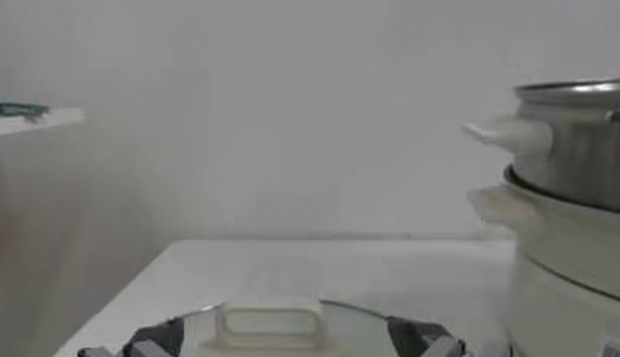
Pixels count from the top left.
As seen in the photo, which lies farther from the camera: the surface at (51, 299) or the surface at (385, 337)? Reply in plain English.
Probably the surface at (51, 299).

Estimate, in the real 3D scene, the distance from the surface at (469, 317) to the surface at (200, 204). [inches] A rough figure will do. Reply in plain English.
It's about 17 inches.

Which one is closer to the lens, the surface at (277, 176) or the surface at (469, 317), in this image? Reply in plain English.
The surface at (469, 317) is in front.

